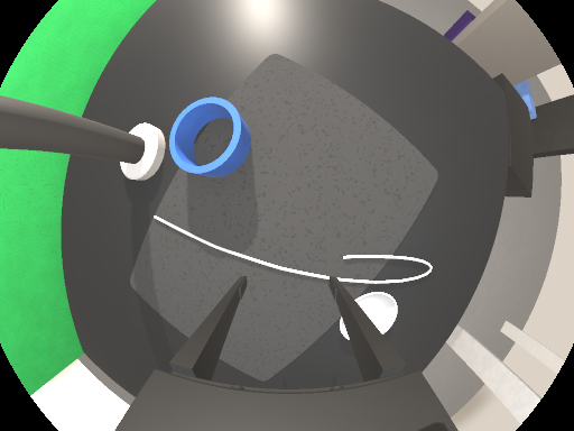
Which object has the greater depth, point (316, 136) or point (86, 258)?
Point (86, 258).

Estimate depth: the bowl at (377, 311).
24.5 centimeters.

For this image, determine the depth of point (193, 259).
25.3 centimeters.

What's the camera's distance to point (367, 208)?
23.7 centimeters.

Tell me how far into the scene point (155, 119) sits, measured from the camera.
24.0 centimeters.

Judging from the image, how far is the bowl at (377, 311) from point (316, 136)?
26.1 centimeters.

